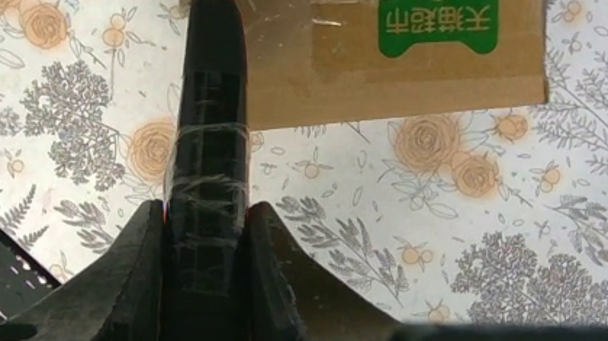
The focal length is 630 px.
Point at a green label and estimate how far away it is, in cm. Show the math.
Position in the image: (441, 10)
Edges: (381, 17), (498, 12)
Span in pixels = √((498 − 381)² + (17 − 12)²) = 117 px
Physical span ≈ 4.1 cm
Distance = focal length × physical span ÷ span in pixels = 630 × 4.1 ÷ 117 = 22.1 cm
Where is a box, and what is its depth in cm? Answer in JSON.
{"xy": [402, 35], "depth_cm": 21.6}
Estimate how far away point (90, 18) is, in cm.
38.9
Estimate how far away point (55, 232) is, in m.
0.408
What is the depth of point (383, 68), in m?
0.218
